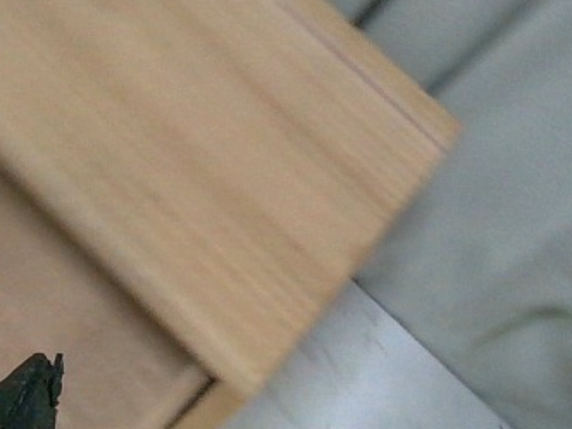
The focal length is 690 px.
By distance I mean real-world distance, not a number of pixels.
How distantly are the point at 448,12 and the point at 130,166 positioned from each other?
0.281m

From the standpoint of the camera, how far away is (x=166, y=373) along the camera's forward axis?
9.58 inches

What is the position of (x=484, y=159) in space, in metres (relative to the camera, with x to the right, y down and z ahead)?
(0.143, -0.040, 0.500)

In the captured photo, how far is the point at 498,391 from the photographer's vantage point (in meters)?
0.614

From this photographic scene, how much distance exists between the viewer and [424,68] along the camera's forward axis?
1.582 feet

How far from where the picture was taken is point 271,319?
0.245m

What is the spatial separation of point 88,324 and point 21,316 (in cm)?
2.9

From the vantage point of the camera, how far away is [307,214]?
296 mm

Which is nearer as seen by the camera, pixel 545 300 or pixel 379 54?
pixel 379 54

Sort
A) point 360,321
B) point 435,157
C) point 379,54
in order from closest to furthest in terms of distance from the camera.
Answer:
point 435,157 → point 379,54 → point 360,321

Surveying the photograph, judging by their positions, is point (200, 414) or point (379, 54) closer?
point (200, 414)

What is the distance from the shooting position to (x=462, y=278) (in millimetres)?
569

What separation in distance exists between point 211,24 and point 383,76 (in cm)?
12.6

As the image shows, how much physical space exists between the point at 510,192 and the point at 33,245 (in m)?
0.342

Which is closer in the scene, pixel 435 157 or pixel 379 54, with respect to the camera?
pixel 435 157

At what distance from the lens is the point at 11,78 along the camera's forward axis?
24.7 centimetres

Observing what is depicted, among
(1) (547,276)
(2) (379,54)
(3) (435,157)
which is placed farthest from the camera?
(1) (547,276)

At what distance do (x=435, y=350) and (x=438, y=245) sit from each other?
0.118m

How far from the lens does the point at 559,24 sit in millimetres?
420

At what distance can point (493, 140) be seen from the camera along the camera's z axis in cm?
48.8

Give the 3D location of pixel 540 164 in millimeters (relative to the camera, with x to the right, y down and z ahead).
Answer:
(176, -35, 482)

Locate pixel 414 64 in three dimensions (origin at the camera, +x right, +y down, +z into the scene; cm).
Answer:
(9.0, -10.5, 48.4)

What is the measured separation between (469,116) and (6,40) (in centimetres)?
32.8
